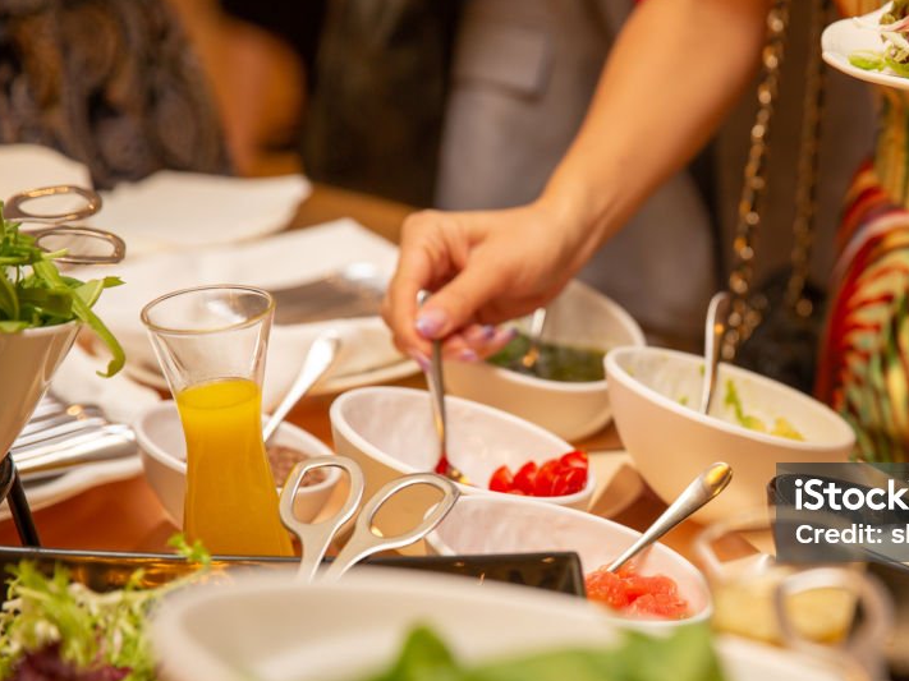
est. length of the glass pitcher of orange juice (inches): 5.8
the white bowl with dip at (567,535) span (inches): 5.9
